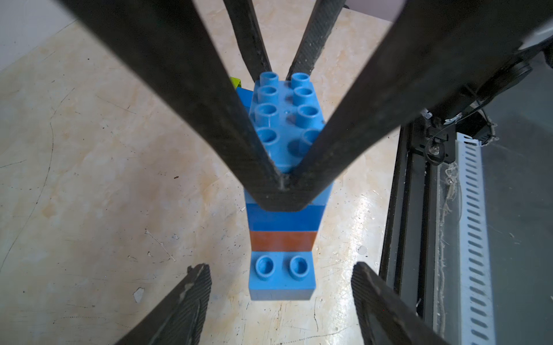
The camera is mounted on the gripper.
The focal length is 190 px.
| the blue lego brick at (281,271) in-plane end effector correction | Right by 0.1 centimeters, up by 0.7 centimeters. |
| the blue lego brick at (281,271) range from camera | 9.0 centimeters. |
